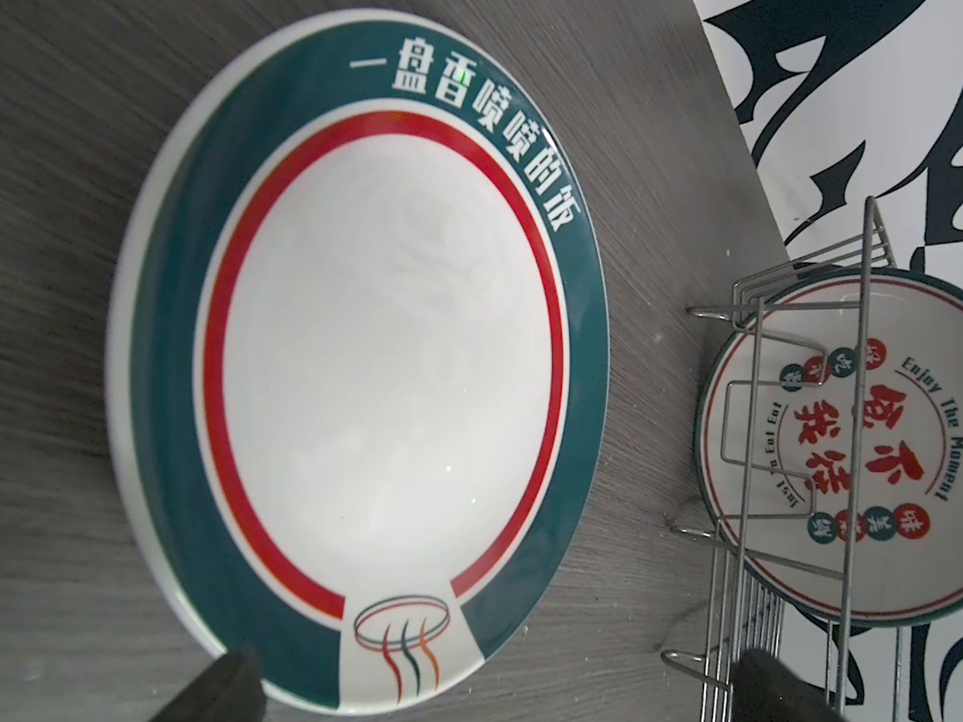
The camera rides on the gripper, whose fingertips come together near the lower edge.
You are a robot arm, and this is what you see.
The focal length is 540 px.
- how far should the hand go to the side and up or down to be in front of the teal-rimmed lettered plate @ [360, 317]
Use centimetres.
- 3.9 cm to the left; 2.8 cm up
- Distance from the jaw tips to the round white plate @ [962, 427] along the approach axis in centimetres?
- approx. 18.4 cm
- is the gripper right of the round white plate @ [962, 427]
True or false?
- false
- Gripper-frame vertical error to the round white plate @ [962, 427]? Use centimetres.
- 6.5 cm down
